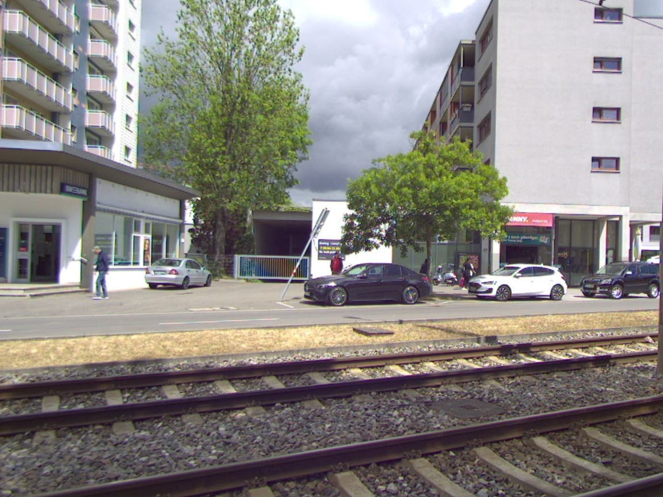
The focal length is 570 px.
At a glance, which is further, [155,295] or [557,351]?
[155,295]

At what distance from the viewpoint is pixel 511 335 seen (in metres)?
10.6

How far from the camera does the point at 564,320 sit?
40.4 ft

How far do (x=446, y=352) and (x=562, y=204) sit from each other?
25537mm

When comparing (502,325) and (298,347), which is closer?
(298,347)

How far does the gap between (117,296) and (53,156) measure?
19.1ft

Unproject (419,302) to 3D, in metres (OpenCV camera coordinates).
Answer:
(2.96, 1.72, 18.70)

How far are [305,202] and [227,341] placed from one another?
31.9 metres

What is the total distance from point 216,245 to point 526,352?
3024 cm

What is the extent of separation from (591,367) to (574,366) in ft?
0.77

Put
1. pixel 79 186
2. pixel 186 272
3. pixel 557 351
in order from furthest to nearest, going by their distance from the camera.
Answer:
pixel 186 272 > pixel 79 186 > pixel 557 351

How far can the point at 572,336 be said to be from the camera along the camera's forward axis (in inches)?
414

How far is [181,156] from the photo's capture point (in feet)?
115

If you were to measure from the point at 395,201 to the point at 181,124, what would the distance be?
70.7 ft

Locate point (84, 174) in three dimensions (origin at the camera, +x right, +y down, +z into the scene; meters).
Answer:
(-9.36, -2.71, 22.33)

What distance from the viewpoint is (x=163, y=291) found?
2087 cm

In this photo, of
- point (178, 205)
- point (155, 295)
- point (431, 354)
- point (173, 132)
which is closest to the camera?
point (431, 354)

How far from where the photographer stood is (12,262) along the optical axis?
22054mm

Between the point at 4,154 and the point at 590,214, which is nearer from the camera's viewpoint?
the point at 4,154

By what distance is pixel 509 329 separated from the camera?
10.8 meters

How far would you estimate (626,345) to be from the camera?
29.5 feet

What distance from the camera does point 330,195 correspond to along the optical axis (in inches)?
1396

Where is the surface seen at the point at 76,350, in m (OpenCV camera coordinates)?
(-3.52, 1.37, 8.11)
